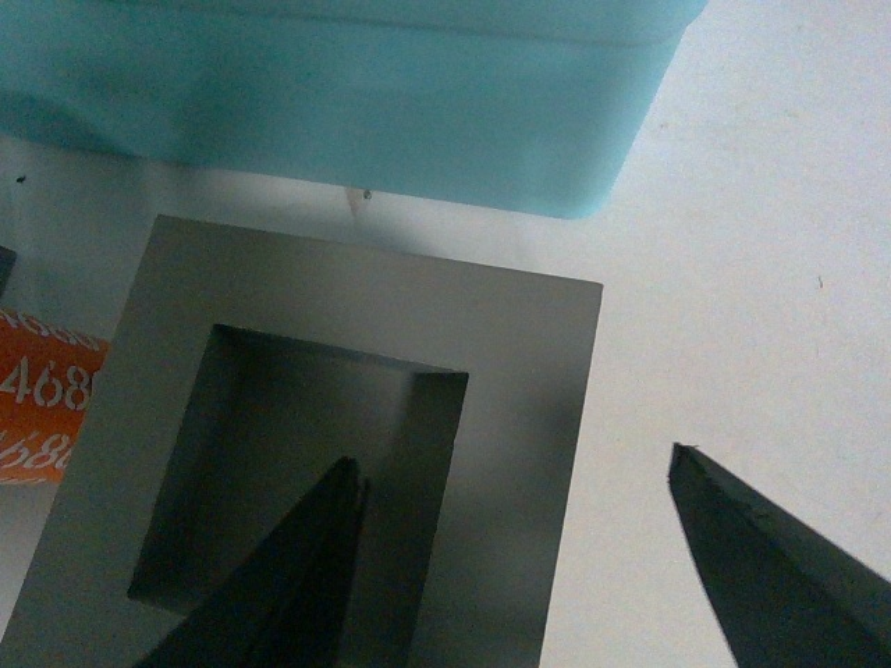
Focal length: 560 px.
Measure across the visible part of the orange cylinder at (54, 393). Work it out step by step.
True size ≈ 4.4 cm
Endpoints: (54, 329), (54, 482)
Size in the image = 482 - 329 = 153 px
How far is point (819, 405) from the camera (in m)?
0.166
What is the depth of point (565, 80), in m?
0.110
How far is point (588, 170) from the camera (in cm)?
14.9
